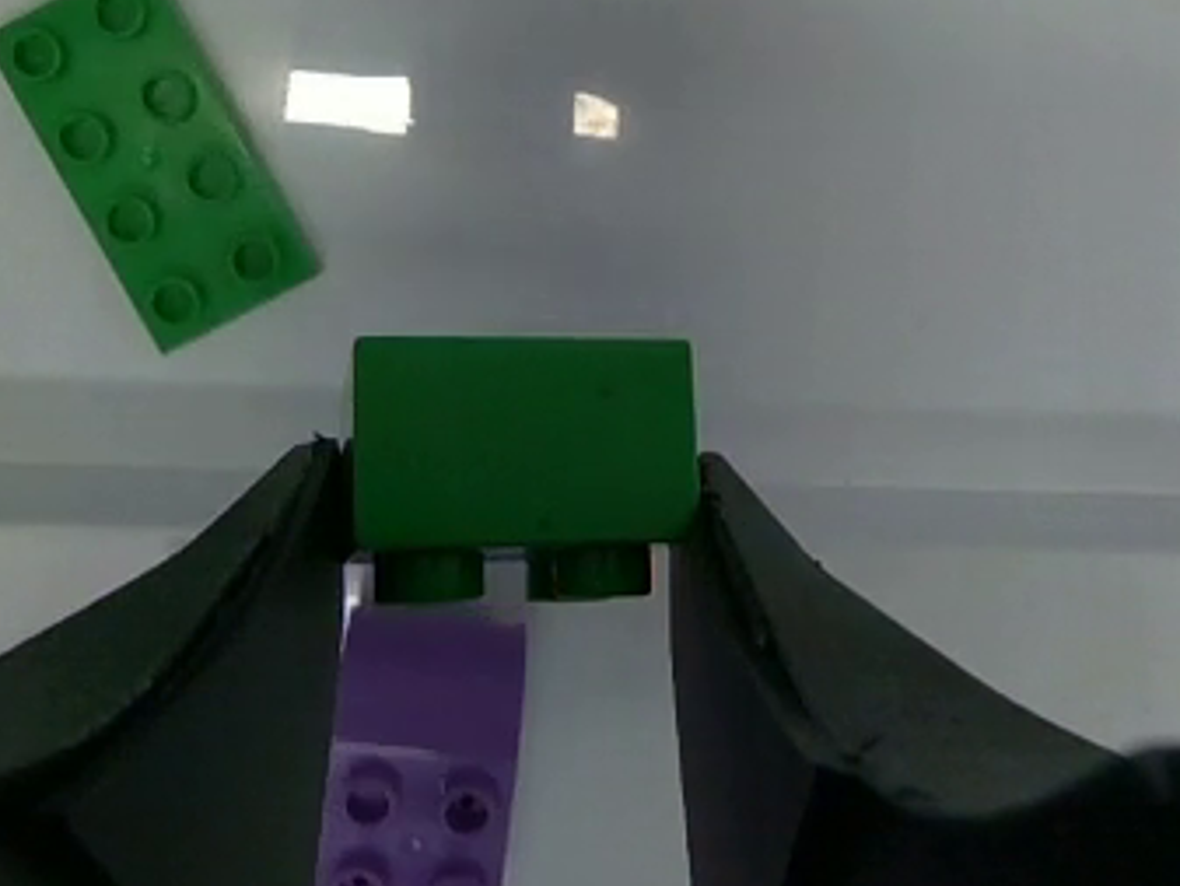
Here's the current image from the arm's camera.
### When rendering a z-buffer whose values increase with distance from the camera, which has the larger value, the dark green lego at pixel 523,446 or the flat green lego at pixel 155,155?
The flat green lego

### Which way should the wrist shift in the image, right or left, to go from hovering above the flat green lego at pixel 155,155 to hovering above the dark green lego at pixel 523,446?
Right

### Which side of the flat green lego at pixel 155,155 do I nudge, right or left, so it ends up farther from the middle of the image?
Right

